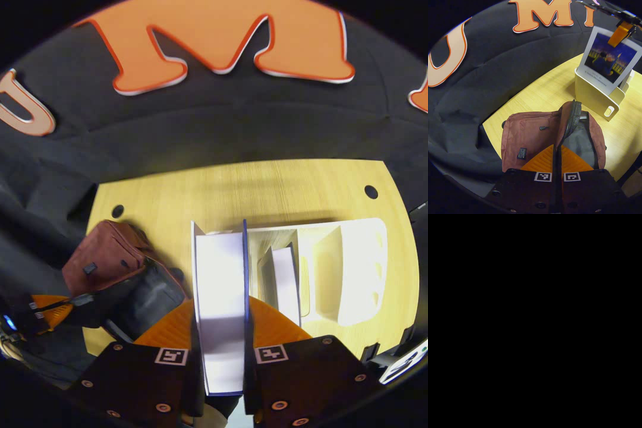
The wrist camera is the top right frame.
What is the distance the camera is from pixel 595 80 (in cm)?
28.9

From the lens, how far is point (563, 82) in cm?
55.5

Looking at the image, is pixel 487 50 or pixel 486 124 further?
pixel 486 124

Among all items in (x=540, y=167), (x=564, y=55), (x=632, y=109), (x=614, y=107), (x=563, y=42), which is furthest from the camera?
(x=564, y=55)

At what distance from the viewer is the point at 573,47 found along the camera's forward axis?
1.858 ft

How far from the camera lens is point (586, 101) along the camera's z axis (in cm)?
39.3

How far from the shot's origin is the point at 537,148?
0.990 ft

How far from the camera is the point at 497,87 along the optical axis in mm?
438

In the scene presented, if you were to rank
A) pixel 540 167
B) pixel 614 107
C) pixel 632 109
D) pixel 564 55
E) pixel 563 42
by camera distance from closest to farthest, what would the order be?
1. pixel 540 167
2. pixel 614 107
3. pixel 632 109
4. pixel 563 42
5. pixel 564 55

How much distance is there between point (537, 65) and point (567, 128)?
0.482 metres

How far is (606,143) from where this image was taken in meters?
0.293

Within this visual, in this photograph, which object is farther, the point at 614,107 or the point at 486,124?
the point at 486,124

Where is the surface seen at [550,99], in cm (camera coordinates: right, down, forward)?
(8.1, -4.5, 51.1)

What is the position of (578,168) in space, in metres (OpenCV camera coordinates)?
(0.040, 0.071, 0.070)

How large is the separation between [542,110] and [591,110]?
249 mm

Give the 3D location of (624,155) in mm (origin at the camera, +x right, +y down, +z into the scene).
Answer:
(379, 252, 221)

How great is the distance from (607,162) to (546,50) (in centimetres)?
69.5

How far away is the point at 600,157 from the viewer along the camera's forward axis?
245 millimetres

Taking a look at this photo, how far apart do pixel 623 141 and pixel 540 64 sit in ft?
2.104

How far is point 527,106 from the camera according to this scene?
527 millimetres

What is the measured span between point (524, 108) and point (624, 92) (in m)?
0.563

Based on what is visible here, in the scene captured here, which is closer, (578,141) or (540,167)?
(540,167)

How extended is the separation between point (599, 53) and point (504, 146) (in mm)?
490
